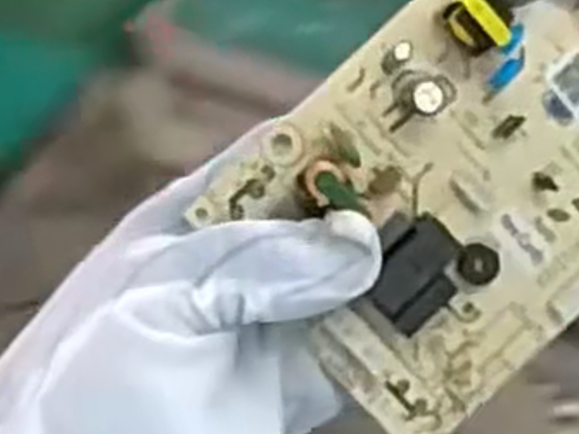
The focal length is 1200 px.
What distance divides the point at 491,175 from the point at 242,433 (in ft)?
0.331

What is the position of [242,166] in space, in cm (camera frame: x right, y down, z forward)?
(-1.3, -1.4, 33.6)

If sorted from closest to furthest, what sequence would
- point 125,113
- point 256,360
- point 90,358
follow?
point 90,358
point 256,360
point 125,113

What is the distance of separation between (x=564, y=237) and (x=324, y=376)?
80 mm

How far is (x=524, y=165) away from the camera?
0.341 meters

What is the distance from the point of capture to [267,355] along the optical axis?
332mm

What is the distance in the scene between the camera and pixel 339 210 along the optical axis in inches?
12.23

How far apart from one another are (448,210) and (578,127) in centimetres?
4.5

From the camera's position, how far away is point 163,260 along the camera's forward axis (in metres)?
0.300

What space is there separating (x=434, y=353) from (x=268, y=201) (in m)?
0.065

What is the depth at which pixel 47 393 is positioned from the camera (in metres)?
0.298

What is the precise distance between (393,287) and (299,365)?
3.7 centimetres

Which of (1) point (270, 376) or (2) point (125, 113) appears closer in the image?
(1) point (270, 376)

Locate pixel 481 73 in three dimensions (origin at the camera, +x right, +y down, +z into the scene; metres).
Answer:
(0.055, -0.041, 0.337)

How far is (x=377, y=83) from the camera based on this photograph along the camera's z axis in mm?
336

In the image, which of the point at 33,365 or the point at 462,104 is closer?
the point at 33,365

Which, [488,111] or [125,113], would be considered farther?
[125,113]

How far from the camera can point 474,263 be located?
0.337 metres

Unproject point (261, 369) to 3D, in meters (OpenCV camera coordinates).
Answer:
(-0.007, 0.042, 0.330)

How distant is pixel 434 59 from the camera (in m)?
0.336

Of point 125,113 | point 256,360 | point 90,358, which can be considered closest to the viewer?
point 90,358

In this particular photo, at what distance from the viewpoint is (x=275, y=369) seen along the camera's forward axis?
33.4 centimetres

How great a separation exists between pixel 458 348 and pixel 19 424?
0.124 meters
